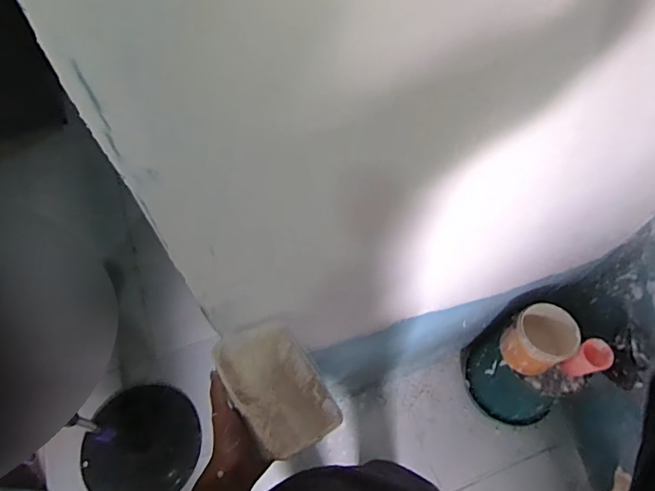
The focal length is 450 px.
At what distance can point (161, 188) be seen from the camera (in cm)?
40.0

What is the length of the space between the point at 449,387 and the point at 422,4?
5.016 feet

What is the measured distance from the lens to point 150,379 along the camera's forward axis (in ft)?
5.900

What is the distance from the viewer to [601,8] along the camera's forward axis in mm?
439

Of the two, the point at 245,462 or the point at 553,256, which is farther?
the point at 553,256

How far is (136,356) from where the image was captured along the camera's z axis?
70.15 inches

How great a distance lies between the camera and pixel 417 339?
1328mm

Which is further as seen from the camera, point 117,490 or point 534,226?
point 117,490

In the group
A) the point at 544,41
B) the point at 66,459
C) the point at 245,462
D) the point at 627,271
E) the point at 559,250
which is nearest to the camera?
the point at 544,41

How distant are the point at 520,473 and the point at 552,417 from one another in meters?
0.213

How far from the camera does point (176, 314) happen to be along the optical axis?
6.152 ft

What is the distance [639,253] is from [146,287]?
5.482 ft

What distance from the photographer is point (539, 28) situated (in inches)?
17.18

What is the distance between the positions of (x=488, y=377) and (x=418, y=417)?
12.40 inches

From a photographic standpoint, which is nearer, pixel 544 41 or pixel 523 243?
pixel 544 41

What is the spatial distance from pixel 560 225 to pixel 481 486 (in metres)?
0.976

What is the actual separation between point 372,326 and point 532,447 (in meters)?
0.918

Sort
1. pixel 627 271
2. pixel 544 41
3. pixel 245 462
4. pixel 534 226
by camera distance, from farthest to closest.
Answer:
1. pixel 627 271
2. pixel 534 226
3. pixel 245 462
4. pixel 544 41

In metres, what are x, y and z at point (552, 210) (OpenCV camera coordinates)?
(0.467, -0.072, 0.943)

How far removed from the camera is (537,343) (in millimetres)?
1409

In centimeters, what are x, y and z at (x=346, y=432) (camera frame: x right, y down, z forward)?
(6.8, 66.5, 161.2)

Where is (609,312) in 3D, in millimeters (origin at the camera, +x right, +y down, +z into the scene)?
(838, 200, 1352)

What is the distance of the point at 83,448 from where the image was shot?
1536 mm
